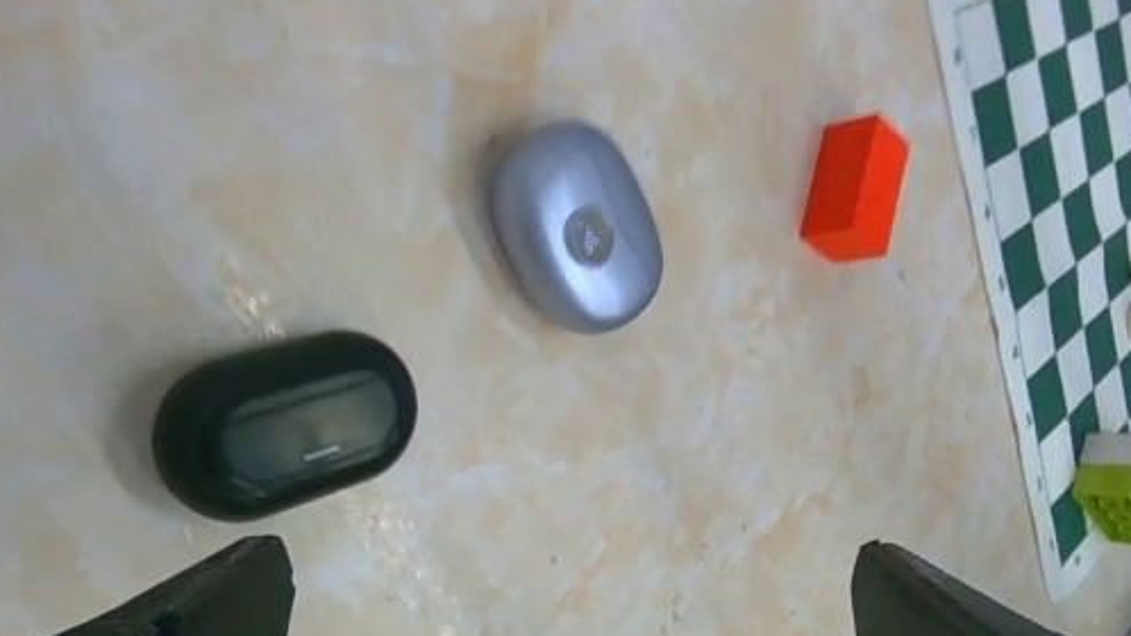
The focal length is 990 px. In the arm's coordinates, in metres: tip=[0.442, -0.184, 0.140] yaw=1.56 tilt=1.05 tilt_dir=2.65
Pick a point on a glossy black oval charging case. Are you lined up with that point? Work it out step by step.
Glossy black oval charging case: at (280, 425)
Spot straight below the gripper: (249, 522)
Error right in the image ≈ -0.002 m
Error up in the image ≈ 0.024 m
Image right, in the arm's axes = (cos(yaw), sin(yaw)) = (cos(1.56), sin(1.56)) = (0.011, 1.000)
Image up, in the arm's axes = (-sin(yaw), cos(yaw)) = (-1.000, 0.011)
Move = error right × image right + error up × image up = -0.002 × (0.011, 1.000) + 0.024 × (-1.000, 0.011) = (-0.024, -0.002) m
Goal = tip + move = (0.442, -0.184) + (-0.024, -0.002) = (0.418, -0.186) m
Distance to move = √((-0.024)² + (-0.002)²) = 0.024 m
Lined up (within 0.02 m)? 0.024 ≥ 0.02, so no
